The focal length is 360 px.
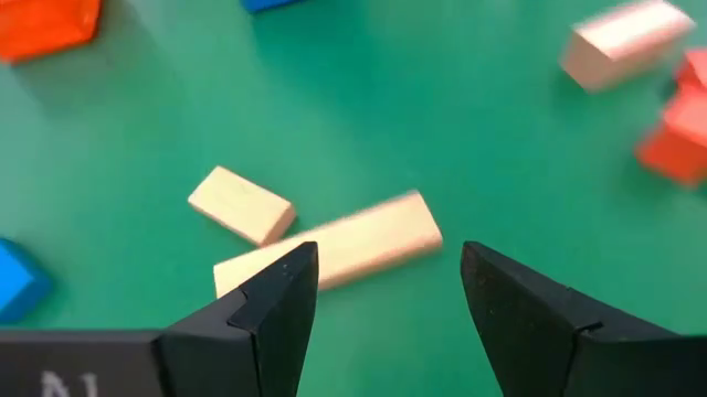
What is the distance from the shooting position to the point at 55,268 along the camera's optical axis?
0.723 feet

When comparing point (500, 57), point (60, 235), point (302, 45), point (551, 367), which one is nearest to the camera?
point (551, 367)

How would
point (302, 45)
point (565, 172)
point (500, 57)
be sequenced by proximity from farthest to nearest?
point (302, 45), point (500, 57), point (565, 172)

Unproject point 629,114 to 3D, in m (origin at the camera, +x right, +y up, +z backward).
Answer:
(0.173, 0.056, -0.225)

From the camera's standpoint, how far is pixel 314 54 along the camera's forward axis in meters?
0.295

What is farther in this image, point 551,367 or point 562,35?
point 562,35

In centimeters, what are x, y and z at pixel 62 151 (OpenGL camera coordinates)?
(-22.7, 3.9, -27.2)

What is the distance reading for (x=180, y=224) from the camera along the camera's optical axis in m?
0.226

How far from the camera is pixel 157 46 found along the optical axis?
1.076 feet

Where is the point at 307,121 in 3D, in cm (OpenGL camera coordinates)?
(-3.5, 5.8, -25.7)

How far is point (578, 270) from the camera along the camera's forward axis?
17.9 cm

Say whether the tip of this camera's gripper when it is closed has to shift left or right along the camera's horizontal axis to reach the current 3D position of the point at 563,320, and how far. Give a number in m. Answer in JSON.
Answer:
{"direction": "right", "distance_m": 0.026}

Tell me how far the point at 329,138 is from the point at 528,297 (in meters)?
0.193

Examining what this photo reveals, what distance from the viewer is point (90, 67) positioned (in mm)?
323

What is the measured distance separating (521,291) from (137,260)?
220mm

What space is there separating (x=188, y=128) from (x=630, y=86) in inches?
12.29

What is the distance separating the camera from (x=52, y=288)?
0.213 m

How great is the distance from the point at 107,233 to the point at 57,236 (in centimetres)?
3.6

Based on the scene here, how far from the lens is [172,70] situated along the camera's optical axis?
307mm

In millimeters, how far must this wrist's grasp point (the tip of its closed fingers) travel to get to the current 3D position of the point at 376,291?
83

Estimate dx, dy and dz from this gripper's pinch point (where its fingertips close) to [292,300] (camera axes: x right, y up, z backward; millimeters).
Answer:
(-24, -2, 32)

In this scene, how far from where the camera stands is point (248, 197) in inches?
8.34

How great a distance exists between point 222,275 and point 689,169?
0.253 m

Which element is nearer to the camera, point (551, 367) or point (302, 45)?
point (551, 367)

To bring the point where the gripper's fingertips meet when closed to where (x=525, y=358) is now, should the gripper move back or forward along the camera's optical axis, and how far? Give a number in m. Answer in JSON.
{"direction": "back", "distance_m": 0.036}

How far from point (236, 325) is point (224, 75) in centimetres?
28.1

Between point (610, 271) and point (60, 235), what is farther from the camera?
point (60, 235)
